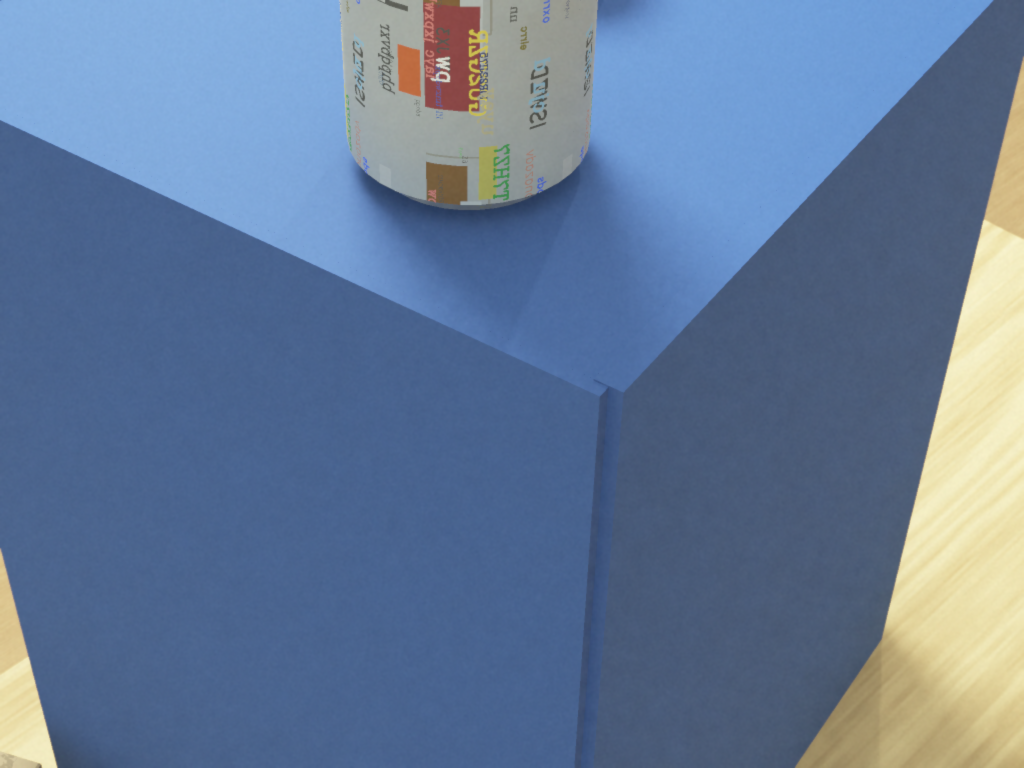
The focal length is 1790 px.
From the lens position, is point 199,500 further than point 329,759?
No

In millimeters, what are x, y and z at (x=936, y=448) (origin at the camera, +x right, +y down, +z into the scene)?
(199, 30, 838)

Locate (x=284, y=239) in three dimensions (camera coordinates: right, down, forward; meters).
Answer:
(-0.053, -0.034, 0.420)

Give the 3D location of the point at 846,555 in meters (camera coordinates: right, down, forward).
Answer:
(0.118, 0.060, 0.631)

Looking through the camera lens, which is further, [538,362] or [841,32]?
[841,32]

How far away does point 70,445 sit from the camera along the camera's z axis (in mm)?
531

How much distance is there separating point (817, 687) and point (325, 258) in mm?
340

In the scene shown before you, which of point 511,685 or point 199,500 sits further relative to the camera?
point 199,500

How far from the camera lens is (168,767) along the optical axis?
62.3 centimetres

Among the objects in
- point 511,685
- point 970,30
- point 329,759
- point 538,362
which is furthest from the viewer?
point 329,759

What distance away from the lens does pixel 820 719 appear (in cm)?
70.9

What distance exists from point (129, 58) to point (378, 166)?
0.094 meters

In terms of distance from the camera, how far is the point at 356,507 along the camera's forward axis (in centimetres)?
46.1

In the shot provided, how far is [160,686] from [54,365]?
0.133m

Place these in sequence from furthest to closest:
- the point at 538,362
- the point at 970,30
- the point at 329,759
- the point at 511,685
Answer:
the point at 329,759, the point at 970,30, the point at 511,685, the point at 538,362

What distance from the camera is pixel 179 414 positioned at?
485 mm

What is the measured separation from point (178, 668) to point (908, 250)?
0.866ft

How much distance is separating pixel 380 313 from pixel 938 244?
22.8cm

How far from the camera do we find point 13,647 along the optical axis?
1931 mm

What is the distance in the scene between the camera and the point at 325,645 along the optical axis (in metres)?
0.511

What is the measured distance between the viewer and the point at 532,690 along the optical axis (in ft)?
1.515

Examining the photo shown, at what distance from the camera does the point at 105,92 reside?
0.464 meters

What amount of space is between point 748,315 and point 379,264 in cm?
9.0
